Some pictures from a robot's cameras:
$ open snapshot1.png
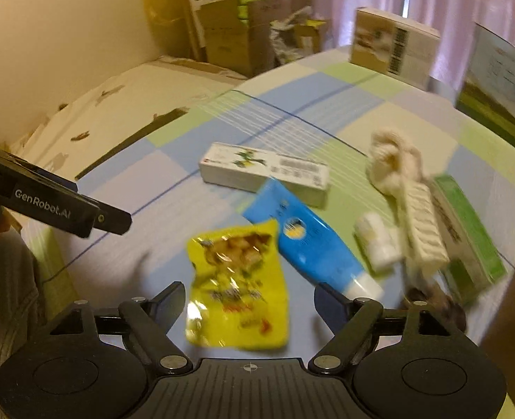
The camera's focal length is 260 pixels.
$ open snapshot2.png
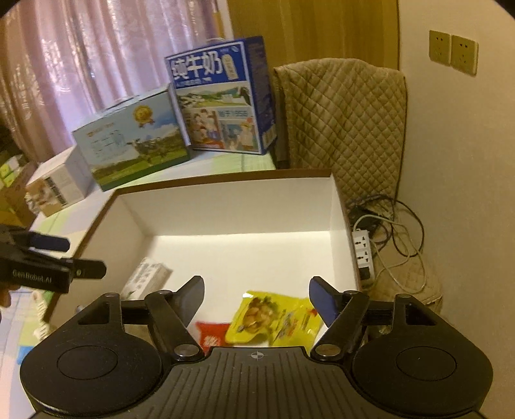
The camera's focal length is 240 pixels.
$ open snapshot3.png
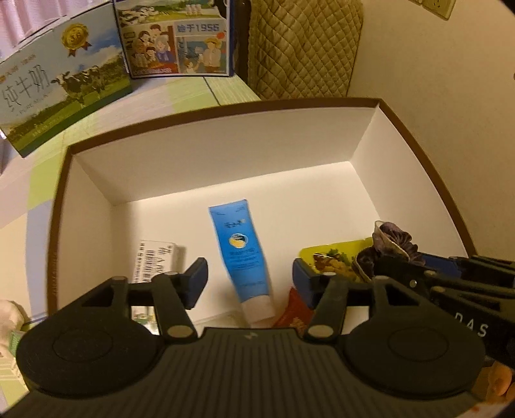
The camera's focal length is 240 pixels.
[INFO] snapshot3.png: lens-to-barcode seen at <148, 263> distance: 9 in.
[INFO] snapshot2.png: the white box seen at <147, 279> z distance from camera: 13 in.
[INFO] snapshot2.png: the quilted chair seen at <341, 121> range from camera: 24 in.
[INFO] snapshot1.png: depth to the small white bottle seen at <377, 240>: 8 in.
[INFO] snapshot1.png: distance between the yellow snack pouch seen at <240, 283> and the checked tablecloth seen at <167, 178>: 6 in.
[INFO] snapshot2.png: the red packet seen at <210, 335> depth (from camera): 10 in.
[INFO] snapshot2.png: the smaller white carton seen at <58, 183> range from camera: 20 in.
